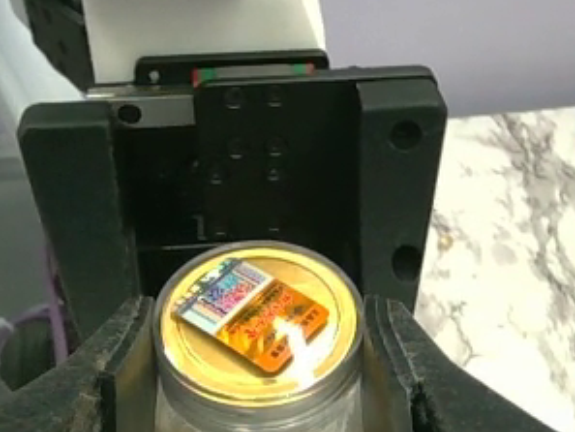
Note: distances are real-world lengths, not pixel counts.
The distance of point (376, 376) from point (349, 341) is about 25 millimetres.
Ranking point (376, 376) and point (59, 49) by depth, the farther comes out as point (59, 49).
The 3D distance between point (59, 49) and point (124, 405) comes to 247 millimetres.
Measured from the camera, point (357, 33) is 769 millimetres away.
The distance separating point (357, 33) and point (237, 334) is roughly 669 millimetres.
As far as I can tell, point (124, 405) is 101 millimetres from the camera.
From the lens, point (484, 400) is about 92 millimetres away.
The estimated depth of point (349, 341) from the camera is 137 millimetres.
